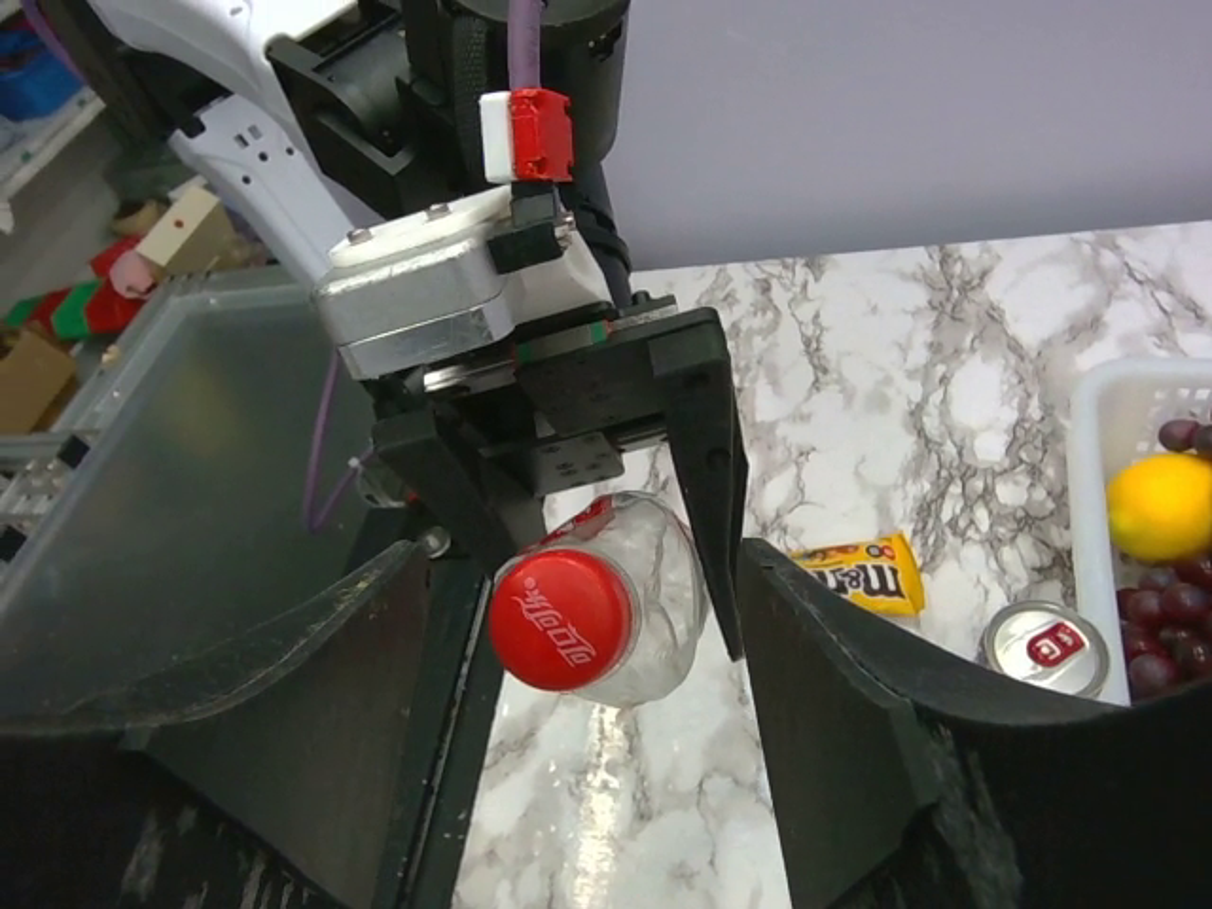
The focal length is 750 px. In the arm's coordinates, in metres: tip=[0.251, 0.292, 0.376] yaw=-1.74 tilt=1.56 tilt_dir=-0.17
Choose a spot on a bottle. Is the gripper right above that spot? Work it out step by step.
Bottle: at (599, 610)
Spot straight below the gripper: (590, 578)
Offset right in the image ~ 0.001 m
Offset up in the image ~ -0.006 m
Image right, in the arm's axes = (cos(yaw), sin(yaw)) = (cos(-1.74), sin(-1.74)) = (-0.168, -0.986)
Image up, in the arm's axes = (-sin(yaw), cos(yaw)) = (0.986, -0.168)
Move = offset right * image right + offset up * image up = 0.001 * (-0.168, -0.986) + (-0.006) * (0.986, -0.168) = (-0.006, 0.000) m
New position = tip + move = (0.251, 0.292) + (-0.006, 0.000) = (0.245, 0.292) m
Length of the move = sqrt((-0.006)**2 + 0.000**2) = 0.006 m
Lined up (within 0.02 m)? 0.006 < 0.02, so yes
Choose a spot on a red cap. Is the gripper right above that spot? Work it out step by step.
Red cap: at (561, 605)
Spot straight below the gripper: (590, 578)
Offset right in the image ~ -0.006 m
Offset up in the image ~ -0.005 m
Image right, in the arm's axes = (cos(yaw), sin(yaw)) = (cos(-1.74), sin(-1.74)) = (-0.168, -0.986)
Image up, in the arm's axes = (-sin(yaw), cos(yaw)) = (0.986, -0.168)
Move = offset right * image right + offset up * image up = -0.006 * (-0.168, -0.986) + (-0.005) * (0.986, -0.168) = (-0.004, 0.007) m
New position = tip + move = (0.251, 0.292) + (-0.004, 0.007) = (0.247, 0.299) m
Length of the move = sqrt((-0.004)**2 + 0.007**2) = 0.008 m
Lined up (within 0.02 m)? 0.008 < 0.02, so yes
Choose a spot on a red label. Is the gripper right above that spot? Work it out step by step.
Red label: at (1057, 642)
Spot straight below the gripper: (590, 578)
Offset right in the image ~ 0.173 m
Offset up in the image ~ 0.067 m, ignoring height (the point only appears below the landing spot because of the viewpoint)
Image right, in the arm's axes = (cos(yaw), sin(yaw)) = (cos(-1.74), sin(-1.74)) = (-0.168, -0.986)
Image up, in the arm's axes = (-sin(yaw), cos(yaw)) = (0.986, -0.168)
Move = offset right * image right + offset up * image up = 0.173 * (-0.168, -0.986) + 0.067 * (0.986, -0.168) = (0.037, -0.182) m
New position = tip + move = (0.251, 0.292) + (0.037, -0.182) = (0.288, 0.110) m
Length of the move = sqrt(0.037**2 + (-0.182)**2) = 0.186 m
Lined up (within 0.02 m)? 0.186 >= 0.02, so no
